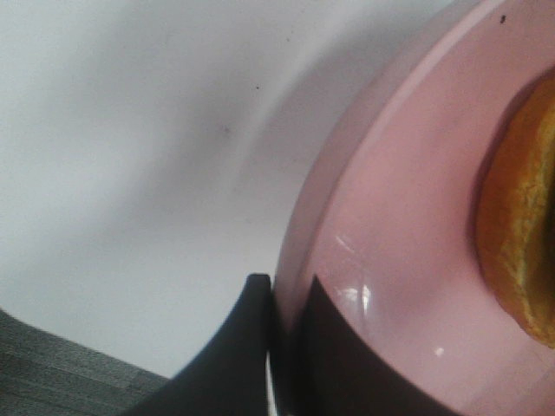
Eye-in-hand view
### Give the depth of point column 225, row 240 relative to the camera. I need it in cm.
20.4 cm.

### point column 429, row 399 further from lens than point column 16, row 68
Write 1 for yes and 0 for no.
0

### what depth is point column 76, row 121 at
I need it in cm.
16.2 cm.

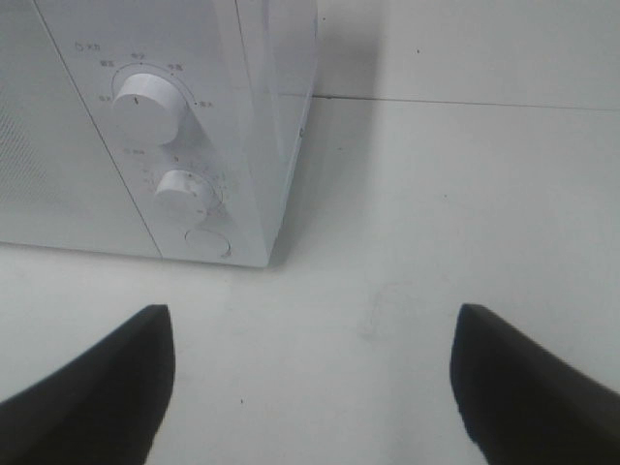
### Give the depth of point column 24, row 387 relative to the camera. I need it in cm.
36.0 cm.

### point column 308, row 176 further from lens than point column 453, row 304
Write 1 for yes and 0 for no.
1

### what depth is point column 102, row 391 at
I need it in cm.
8.3 cm.

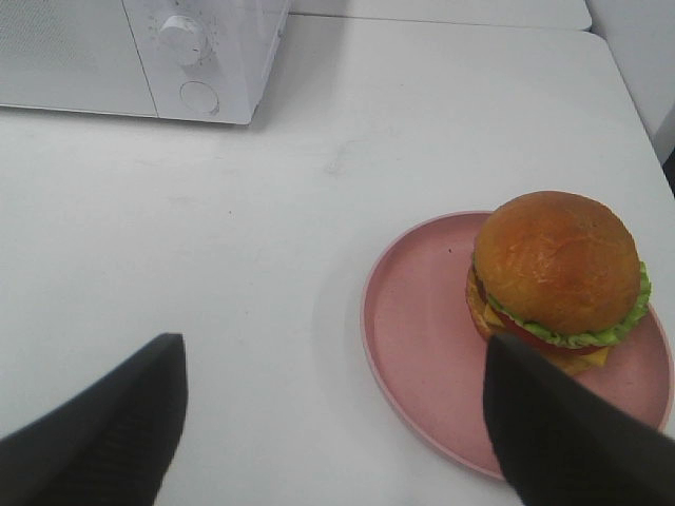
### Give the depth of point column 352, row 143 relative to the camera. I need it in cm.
52.4 cm.

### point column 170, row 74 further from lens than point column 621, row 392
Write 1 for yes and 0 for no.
1

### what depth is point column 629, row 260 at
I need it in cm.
30.7 cm.

